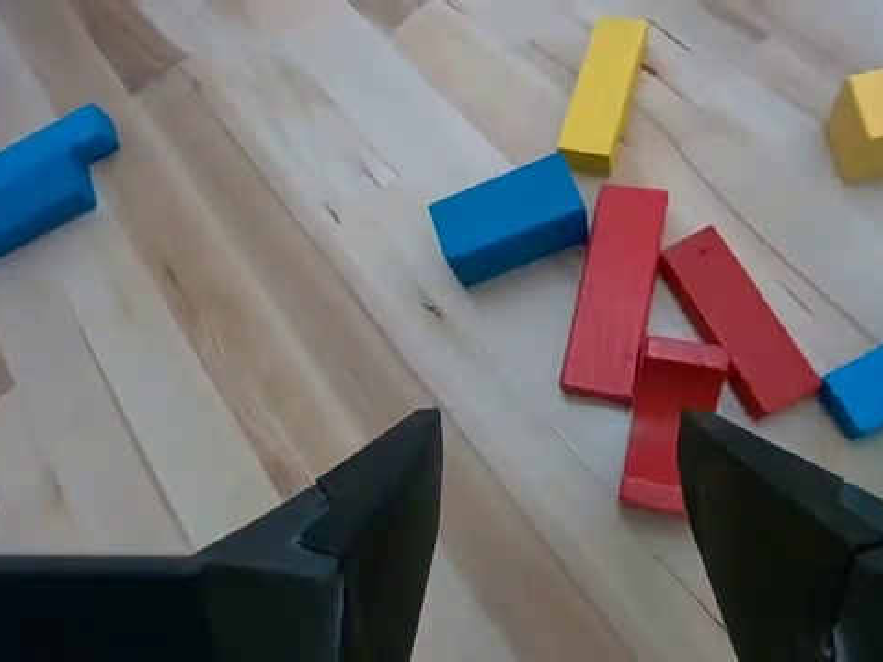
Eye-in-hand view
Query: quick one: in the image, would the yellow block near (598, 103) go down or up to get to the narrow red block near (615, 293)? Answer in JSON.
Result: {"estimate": "down"}
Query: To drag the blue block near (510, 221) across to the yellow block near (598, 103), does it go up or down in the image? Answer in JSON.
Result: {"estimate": "up"}
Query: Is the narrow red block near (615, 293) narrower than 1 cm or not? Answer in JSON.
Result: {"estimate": false}
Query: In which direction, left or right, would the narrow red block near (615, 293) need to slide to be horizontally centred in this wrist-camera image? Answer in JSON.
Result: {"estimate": "left"}
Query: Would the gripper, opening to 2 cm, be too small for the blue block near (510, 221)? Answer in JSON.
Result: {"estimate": true}
